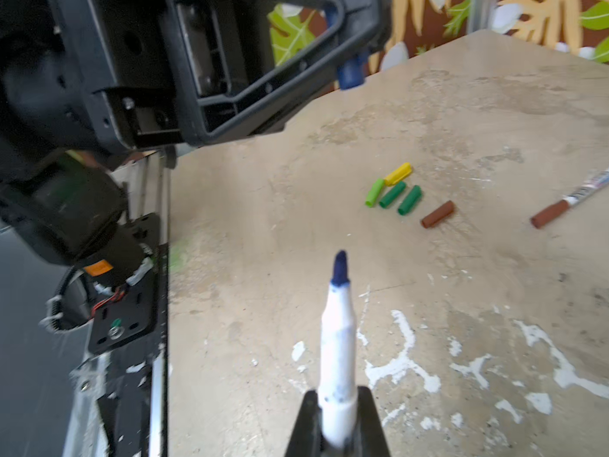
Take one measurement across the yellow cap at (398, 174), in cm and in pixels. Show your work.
Real size ≈ 4.3 cm
Endpoints: (385, 184), (411, 166)
Apparent size = √((411 − 385)² + (184 − 166)²) = 32 px
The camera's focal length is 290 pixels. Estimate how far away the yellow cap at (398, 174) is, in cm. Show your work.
Distance from the camera = focal length × real size / apparent size = 290 × 4.3 / 32 = 39.0 cm
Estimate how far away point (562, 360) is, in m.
0.22
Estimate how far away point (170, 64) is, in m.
0.11
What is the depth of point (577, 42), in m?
0.52
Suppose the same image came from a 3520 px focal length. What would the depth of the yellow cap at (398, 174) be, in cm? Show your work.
Distance from the camera = focal length × real size / apparent size = 3520 × 4.3 / 32 = 473.0 cm
